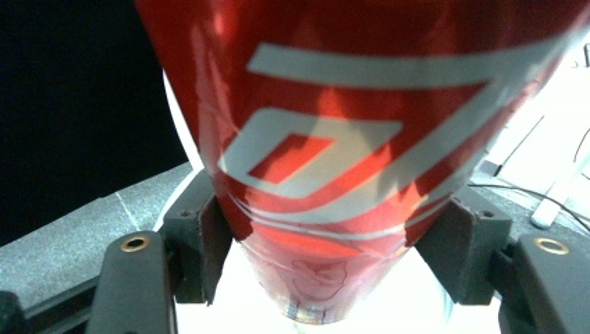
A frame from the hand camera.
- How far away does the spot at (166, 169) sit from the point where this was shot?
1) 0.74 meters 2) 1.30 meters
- 2
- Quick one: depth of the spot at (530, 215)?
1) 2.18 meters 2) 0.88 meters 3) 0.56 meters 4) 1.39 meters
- 4
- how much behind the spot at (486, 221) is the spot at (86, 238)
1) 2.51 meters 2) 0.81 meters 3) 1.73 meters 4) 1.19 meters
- 4
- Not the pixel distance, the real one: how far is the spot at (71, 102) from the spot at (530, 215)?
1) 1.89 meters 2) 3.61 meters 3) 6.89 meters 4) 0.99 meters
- 1
